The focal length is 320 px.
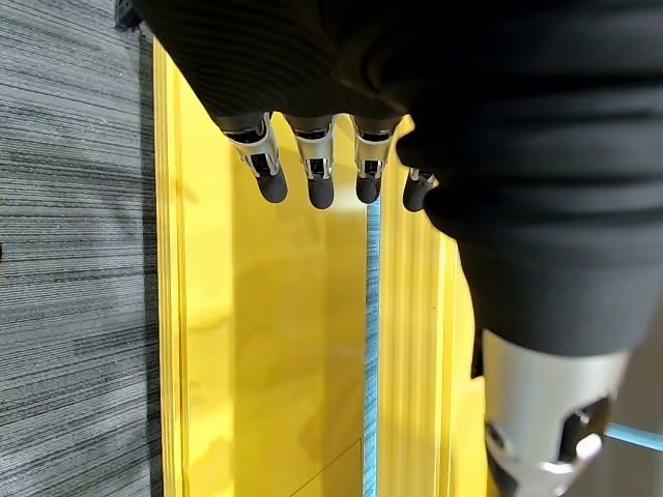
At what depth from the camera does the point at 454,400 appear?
21.5 cm

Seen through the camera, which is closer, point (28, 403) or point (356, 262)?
point (28, 403)

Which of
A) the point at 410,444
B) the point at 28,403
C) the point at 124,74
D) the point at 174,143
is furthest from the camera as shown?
the point at 124,74

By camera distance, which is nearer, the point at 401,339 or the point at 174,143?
the point at 401,339

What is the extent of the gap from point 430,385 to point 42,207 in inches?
22.65

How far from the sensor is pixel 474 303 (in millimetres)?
66

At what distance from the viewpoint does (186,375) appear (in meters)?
0.435

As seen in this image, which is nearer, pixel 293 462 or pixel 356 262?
pixel 293 462

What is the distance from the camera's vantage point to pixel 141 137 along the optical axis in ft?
1.860

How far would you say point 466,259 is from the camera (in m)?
0.062

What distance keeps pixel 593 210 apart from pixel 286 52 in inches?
2.52

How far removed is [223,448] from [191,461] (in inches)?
1.88

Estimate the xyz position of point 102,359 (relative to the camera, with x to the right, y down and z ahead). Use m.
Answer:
(-0.383, 0.150, 0.528)

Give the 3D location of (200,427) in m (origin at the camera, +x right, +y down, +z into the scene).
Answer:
(-0.191, 0.221, 0.450)

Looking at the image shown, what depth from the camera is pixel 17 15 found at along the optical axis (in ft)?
1.417

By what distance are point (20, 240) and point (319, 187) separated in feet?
1.692

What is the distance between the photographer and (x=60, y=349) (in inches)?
19.18

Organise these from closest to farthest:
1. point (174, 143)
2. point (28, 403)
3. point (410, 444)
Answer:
point (410, 444)
point (174, 143)
point (28, 403)

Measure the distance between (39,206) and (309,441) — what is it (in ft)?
1.926

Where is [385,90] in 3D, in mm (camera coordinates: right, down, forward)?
(9, -33, 61)

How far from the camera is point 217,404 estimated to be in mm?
470

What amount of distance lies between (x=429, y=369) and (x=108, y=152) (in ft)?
1.956

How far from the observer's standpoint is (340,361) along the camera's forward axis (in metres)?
0.705
